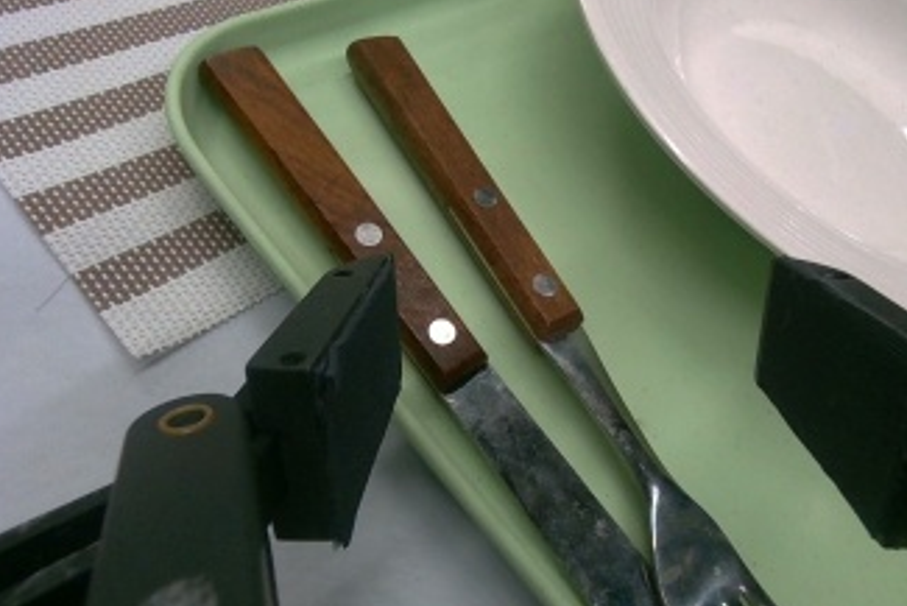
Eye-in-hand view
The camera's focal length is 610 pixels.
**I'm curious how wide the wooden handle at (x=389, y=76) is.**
About 1.4 cm, judging by the image.

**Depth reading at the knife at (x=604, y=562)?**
12.1 cm from the camera.

